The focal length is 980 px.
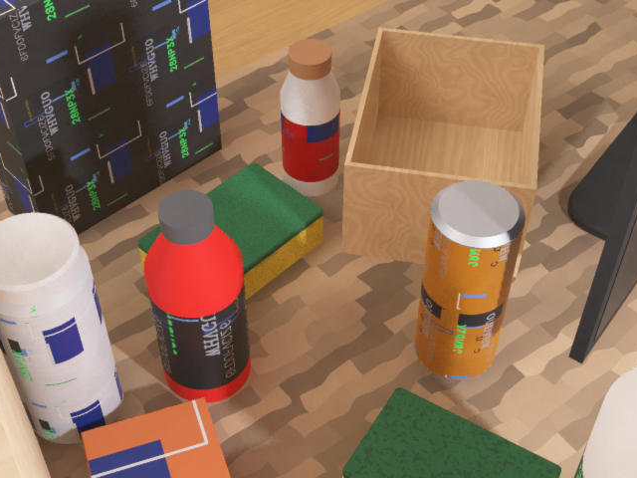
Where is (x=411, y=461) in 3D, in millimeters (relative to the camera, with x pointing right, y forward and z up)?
(53, 556, -126)

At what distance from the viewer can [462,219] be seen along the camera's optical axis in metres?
0.544

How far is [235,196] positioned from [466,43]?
21.2 centimetres

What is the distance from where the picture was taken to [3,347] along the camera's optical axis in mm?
532

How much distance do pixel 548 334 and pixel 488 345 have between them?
0.070 m

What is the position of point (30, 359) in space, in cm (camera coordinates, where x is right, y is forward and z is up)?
(-15.7, 52.9, -6.6)

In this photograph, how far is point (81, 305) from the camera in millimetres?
519

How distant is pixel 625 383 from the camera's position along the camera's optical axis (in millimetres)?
393

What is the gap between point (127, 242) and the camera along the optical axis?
0.714 metres

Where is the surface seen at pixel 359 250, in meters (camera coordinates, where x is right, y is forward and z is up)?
(0.030, 0.702, -0.008)

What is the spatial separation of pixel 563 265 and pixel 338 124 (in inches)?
7.49

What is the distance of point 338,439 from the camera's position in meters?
0.602

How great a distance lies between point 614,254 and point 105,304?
356mm

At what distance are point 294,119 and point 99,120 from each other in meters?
0.136

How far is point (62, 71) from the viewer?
24.51 inches

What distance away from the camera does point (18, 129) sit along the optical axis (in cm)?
62.3

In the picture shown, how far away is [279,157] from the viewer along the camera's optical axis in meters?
0.776
